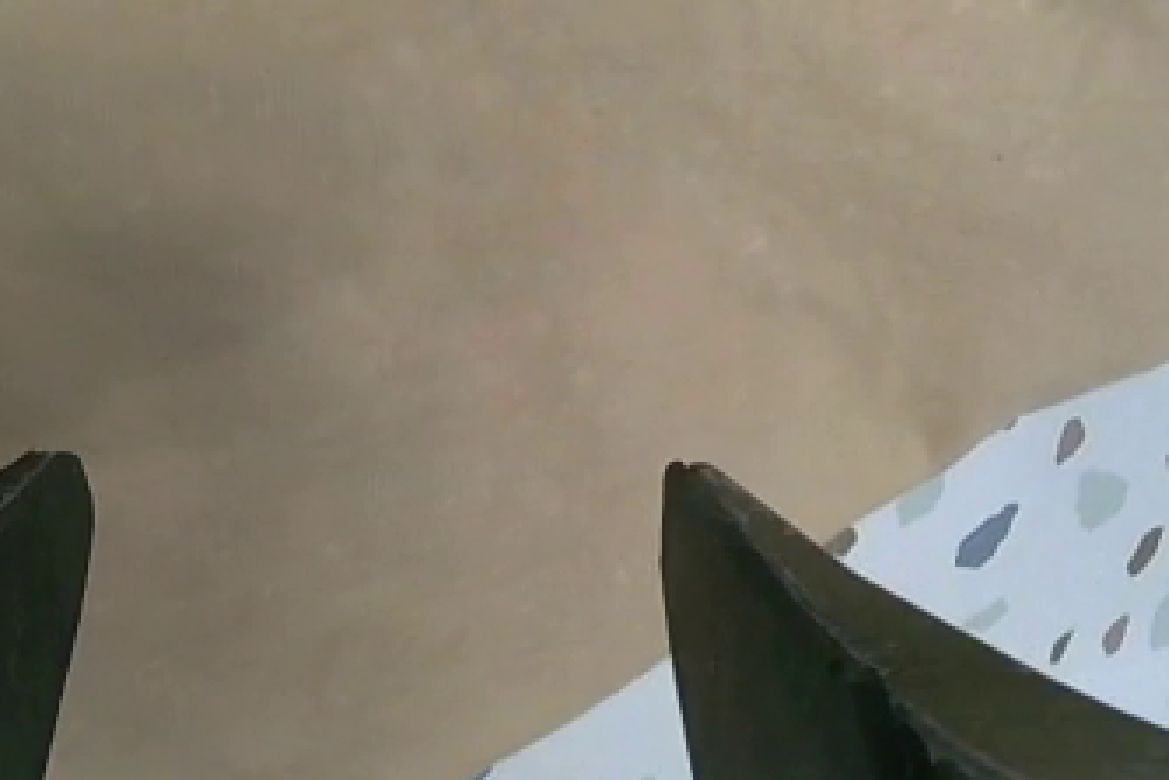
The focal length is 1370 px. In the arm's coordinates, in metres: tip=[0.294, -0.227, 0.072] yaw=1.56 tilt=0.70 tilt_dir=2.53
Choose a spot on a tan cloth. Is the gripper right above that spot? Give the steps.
Tan cloth: at (264, 5)
Going straight down, the gripper lands at: (226, 342)
Offset right in the image ≈ 0.005 m
Offset up in the image ≈ 0.047 m
Image right, in the arm's axes = (cos(yaw), sin(yaw)) = (cos(1.56), sin(1.56)) = (0.011, 1.000)
Image up, in the arm's axes = (-sin(yaw), cos(yaw)) = (-1.000, 0.011)
Move = offset right * image right + offset up * image up = 0.005 * (0.011, 1.000) + 0.047 * (-1.000, 0.011) = (-0.047, 0.006) m
Target = tip + move = (0.294, -0.227) + (-0.047, 0.006) = (0.247, -0.221) m
Distance to move = sqrt((-0.047)^2 + 0.006^2) = 0.047 m
Lined up (within 0.02 m)? 0.047 >= 0.02, so no
